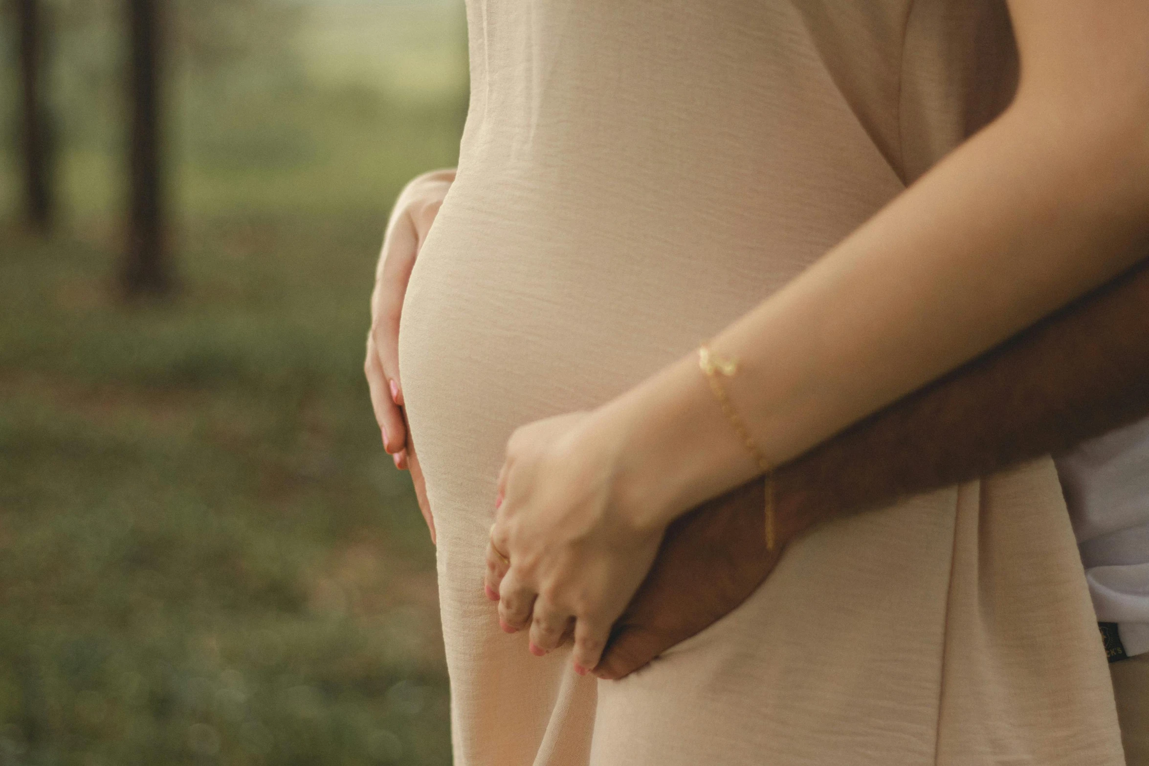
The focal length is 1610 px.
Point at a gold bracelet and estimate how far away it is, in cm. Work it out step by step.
Pixel: (738, 425)
Edges: (703, 342), (772, 549)
Span in the image = sqrt((772 - 703)^2 + (549 - 342)^2) = 218 px
True span: about 9.5 cm
Depth = focal length * true span / span in the image = 1610 * 9.5 / 218 = 70.2 cm
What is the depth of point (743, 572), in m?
0.734
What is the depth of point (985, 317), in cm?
68.0
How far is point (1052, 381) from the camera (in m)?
0.695
